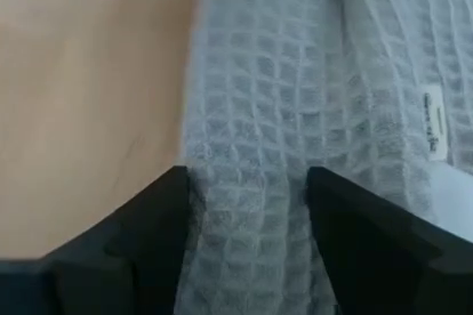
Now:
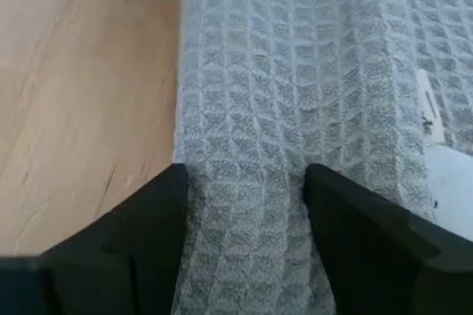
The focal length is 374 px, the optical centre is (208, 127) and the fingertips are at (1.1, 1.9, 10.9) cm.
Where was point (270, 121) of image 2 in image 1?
[271, 127]
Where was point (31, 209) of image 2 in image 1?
[43, 202]
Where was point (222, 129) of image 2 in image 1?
[224, 135]
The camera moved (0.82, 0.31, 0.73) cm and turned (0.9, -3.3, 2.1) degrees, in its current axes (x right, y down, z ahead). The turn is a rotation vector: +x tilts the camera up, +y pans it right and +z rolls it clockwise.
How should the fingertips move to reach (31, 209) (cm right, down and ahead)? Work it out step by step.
Match in image 1: (43, 202)
Lens distortion: small
With the camera's turn undone = (43, 202) rotated by (-0.9, 3.3, -2.1) degrees = (70, 212)
Shift in x = 70 − 31 = 39 px
Pixels from centre = 70 − 208 = -138 px
Depth = (focal length × move right − pixels from centre × move ahead) ÷ shift = (374 × 0.82 − (-138) × 0.73) ÷ 39 = (306.68 − (-100.74)) ÷ 39 = 407.42 ÷ 39 = 10.4 cm
Right of the camera = (x − centre x) × depth ÷ focal length = (31 − 208) × 10.4 ÷ 374 = -4.9 cm
Down from the camera = (y − centre y) × depth ÷ focal length = (209 − 127) × 10.4 ÷ 374 = 2.3 cm
From the fingertips = (right, down, depth) − fingertips = (-4.9, 2.3, 10.4) − (1.1, 1.9, 10.9) = (-6.0, 0.4, -0.5) cm
If I closed now, would that point be between the fingertips? no
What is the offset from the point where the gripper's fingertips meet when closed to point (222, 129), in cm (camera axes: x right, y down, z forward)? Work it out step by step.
Match in image 1: (224, 135)
Lens distortion: small
With the camera's turn undone = (224, 135) rotated by (-0.9, 3.3, -2.1) degrees = (246, 140)
Shift in x = 246 − 222 = 24 px
Pixels from centre = 246 − 208 = 38 px
Depth = (focal length × move right − pixels from centre × move ahead) ÷ shift = (374 × 0.82 − 38 × 0.73) ÷ 24 = (306.68 − 27.74) ÷ 24 = 278.94 ÷ 24 = 11.6 cm
Right of the camera = (x − centre x) × depth ÷ focal length = (222 − 208) × 11.6 ÷ 374 = 0.4 cm
Down from the camera = (y − centre y) × depth ÷ focal length = (129 − 127) × 11.6 ÷ 374 = 0.1 cm
From the fingertips = (right, down, depth) − fingertips = (0.4, 0.1, 11.6) − (1.1, 1.9, 10.9) = (-0.7, -1.8, 0.7) cm
If I closed now, would that point be between the fingertips? maybe
